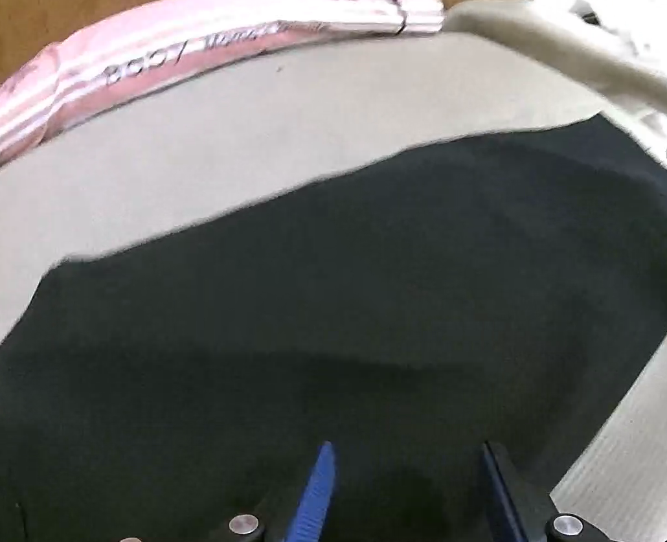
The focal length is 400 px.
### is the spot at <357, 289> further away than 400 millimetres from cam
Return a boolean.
false

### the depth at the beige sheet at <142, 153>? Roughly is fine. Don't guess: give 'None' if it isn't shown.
300 millimetres

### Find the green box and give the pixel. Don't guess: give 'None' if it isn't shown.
None

